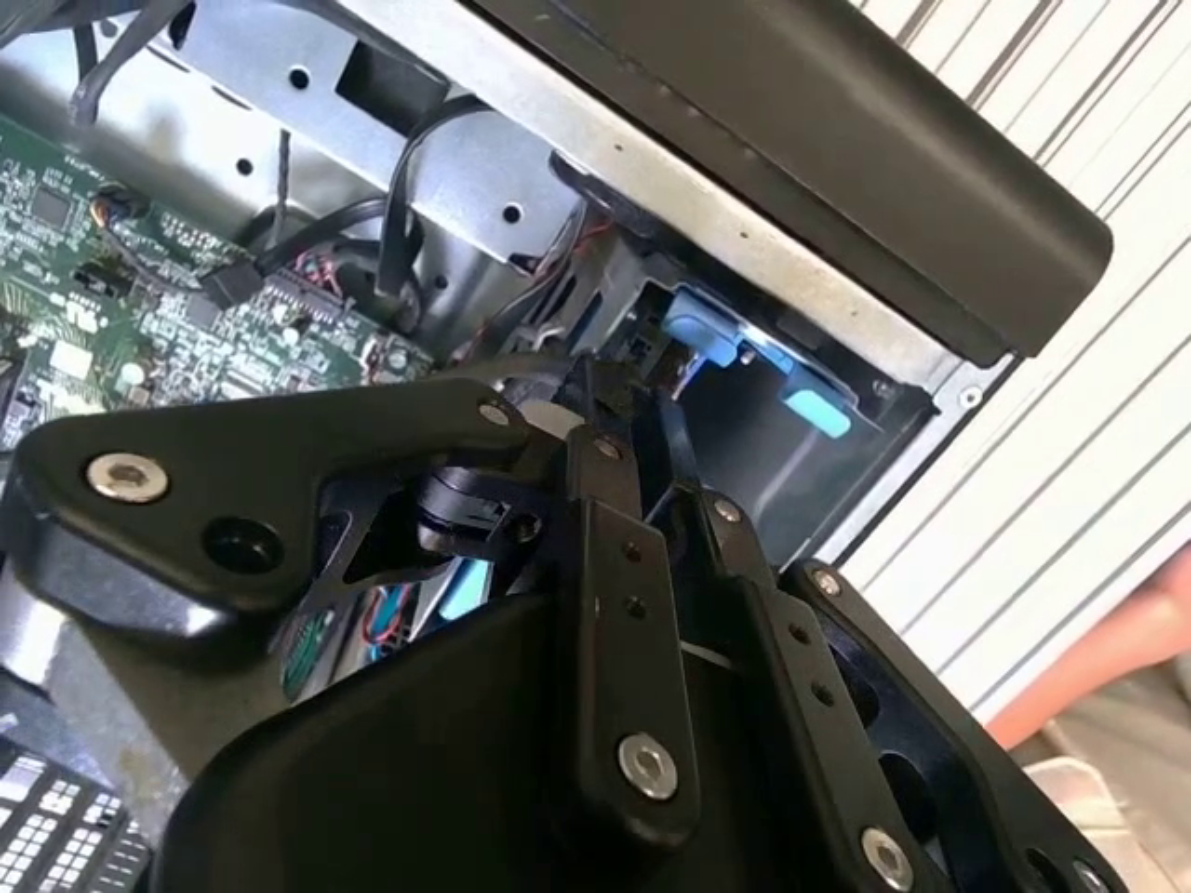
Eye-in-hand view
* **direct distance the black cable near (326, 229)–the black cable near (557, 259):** 10.8 cm
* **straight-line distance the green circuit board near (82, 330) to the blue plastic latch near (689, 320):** 25.1 cm
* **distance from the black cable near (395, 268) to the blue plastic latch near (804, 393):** 12.0 cm
